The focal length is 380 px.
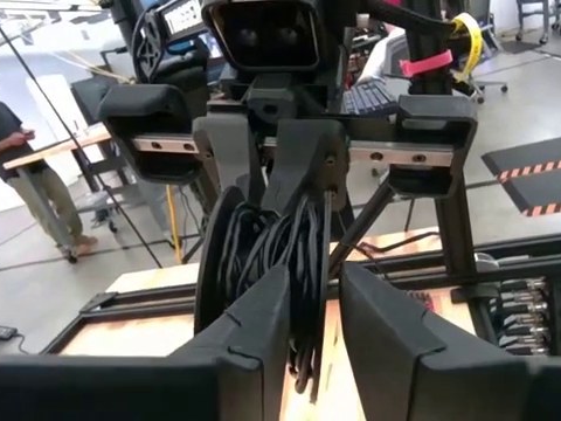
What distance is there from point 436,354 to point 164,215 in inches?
125.18

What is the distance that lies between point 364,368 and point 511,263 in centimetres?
53.4

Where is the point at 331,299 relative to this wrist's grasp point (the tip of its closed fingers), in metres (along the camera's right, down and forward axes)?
(0.071, 0.124, 0.501)

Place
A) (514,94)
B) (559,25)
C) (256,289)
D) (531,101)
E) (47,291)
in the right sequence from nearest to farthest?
(256,289) < (47,291) < (531,101) < (514,94) < (559,25)

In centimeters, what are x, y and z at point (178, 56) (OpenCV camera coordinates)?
(-12.2, -18.4, 45.4)

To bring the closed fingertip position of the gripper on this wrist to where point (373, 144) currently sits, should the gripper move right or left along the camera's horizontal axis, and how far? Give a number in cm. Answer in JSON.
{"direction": "right", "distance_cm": 3.3}

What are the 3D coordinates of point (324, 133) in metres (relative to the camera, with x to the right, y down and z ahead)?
(0.020, -0.034, 0.171)

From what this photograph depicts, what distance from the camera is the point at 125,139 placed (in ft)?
0.689

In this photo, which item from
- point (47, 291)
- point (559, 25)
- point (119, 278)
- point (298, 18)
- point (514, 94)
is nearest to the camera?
point (298, 18)

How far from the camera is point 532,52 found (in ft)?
15.523

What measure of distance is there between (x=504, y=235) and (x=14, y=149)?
139.35 inches

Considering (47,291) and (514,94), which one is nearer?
(47,291)

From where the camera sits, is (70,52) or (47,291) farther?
(70,52)

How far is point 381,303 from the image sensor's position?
0.258 ft

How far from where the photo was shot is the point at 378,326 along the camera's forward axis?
0.079 m

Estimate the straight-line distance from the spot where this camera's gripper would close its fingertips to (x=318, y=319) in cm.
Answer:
2.7

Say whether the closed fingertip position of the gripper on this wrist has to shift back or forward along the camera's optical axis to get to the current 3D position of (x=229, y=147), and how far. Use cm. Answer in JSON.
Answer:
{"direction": "forward", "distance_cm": 6.7}

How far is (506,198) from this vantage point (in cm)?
207.5

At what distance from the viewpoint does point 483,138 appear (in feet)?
9.557

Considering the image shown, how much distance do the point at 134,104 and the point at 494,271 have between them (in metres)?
0.517

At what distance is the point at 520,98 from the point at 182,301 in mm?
3884

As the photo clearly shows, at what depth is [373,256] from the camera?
0.665 m

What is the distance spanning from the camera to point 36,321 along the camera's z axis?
2.611 meters

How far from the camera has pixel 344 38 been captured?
17.4 cm

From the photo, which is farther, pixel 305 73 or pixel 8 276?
pixel 8 276

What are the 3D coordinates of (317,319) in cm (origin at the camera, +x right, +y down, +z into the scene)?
(1.3, 3.7, 12.9)

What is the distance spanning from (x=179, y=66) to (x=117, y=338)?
1.685 feet
